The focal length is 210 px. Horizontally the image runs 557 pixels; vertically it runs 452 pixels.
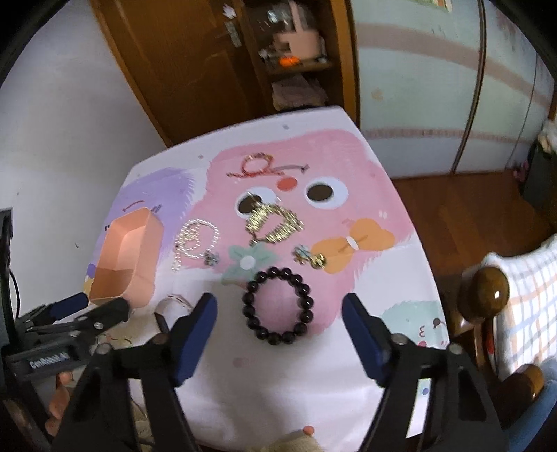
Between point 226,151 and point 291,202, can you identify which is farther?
point 226,151

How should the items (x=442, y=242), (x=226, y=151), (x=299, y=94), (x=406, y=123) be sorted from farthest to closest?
(x=299, y=94), (x=442, y=242), (x=406, y=123), (x=226, y=151)

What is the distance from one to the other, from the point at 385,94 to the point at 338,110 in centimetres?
48.2

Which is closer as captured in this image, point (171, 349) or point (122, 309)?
point (171, 349)

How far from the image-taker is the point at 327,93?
902mm

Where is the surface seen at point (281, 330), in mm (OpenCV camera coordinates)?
(2, 102, 223)

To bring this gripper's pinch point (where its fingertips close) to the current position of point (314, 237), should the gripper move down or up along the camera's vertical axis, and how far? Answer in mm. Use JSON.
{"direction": "up", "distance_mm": 40}

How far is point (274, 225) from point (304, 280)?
94 mm

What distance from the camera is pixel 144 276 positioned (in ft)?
0.887

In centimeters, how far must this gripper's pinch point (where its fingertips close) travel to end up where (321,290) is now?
12.2

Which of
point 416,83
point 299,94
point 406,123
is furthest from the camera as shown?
point 299,94

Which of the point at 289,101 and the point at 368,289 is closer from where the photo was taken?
the point at 368,289

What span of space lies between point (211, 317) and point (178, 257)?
239 millimetres

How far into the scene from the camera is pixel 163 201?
39.9cm

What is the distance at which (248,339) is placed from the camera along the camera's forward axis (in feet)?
0.737

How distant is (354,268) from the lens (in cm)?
24.4

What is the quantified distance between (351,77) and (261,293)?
84.0cm

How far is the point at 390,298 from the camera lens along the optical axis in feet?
0.703

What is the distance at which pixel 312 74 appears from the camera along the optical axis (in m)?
1.025

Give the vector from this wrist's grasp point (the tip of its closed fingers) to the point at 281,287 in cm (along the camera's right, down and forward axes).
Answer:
(0.1, 2.1, 12.2)

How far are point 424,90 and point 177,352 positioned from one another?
45.70 inches

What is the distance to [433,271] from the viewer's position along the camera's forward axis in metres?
0.825

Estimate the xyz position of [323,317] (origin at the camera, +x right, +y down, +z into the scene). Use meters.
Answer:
(0.050, 0.086, 0.221)

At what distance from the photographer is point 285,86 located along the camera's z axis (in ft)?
3.376

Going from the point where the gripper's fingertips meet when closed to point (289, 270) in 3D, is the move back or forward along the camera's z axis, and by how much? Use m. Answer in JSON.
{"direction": "forward", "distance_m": 0.120}

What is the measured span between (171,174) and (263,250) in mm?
339

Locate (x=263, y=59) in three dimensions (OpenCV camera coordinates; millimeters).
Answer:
(-80, -939, 815)
